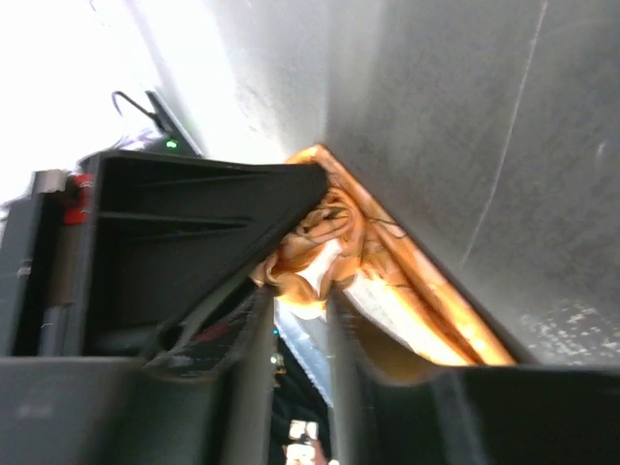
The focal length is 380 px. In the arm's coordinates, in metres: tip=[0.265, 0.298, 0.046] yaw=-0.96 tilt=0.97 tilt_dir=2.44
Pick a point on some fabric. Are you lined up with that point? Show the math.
Fabric: at (378, 251)
Where the gripper would land if lowered vertically: (364, 245)
Gap right in the picture: about 0.010 m
Gap up in the picture: about 0.018 m
Picture right, in the arm's axes = (cos(yaw), sin(yaw)) = (cos(-0.96), sin(-0.96)) = (0.574, -0.819)
Picture up, in the arm's axes = (-sin(yaw), cos(yaw)) = (0.819, 0.574)
Move = gap right * picture right + gap up * picture up = 0.010 * (0.574, -0.819) + 0.018 * (0.819, 0.574) = (0.020, 0.002) m
Goal = tip + move = (0.265, 0.298) + (0.020, 0.002) = (0.285, 0.300) m
Distance to move = sqrt(0.020^2 + 0.002^2) = 0.02010 m
Lined up (within 0.02 m)? 0.02010 >= 0.02, so no
